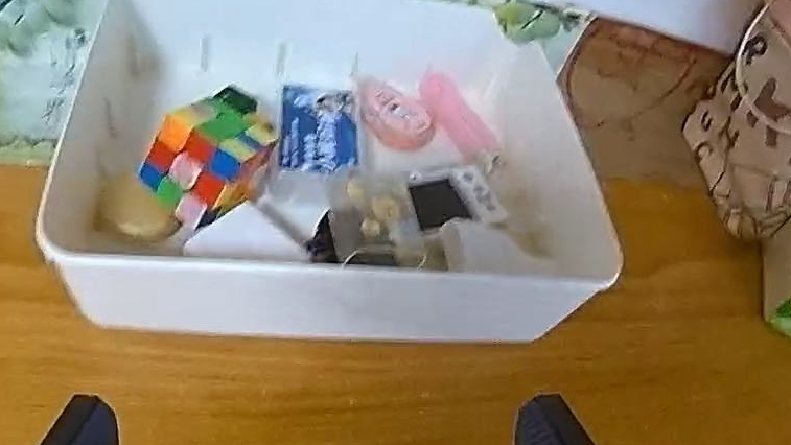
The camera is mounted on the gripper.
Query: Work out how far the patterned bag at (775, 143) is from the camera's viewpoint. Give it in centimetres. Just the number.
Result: 42.2
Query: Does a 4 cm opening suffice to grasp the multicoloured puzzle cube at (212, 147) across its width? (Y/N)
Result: N
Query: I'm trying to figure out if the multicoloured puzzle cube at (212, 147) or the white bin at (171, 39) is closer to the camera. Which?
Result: multicoloured puzzle cube
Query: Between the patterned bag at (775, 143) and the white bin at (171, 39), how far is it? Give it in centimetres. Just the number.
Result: 49.4
